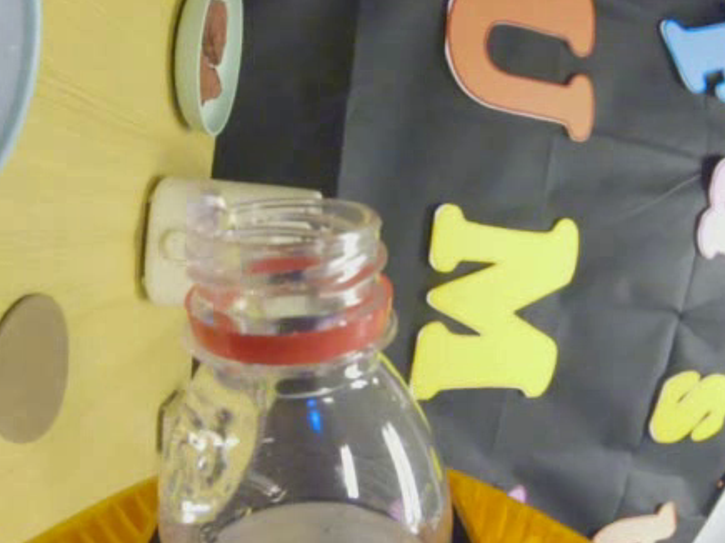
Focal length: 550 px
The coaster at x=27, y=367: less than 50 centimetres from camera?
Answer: Yes
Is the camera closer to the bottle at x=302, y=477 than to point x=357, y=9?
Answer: Yes
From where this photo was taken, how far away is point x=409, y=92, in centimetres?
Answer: ~82.6 centimetres
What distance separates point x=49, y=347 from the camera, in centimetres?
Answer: ~28.7 centimetres
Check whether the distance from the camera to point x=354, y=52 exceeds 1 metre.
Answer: No
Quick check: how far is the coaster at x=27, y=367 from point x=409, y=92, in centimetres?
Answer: ~73.4 centimetres
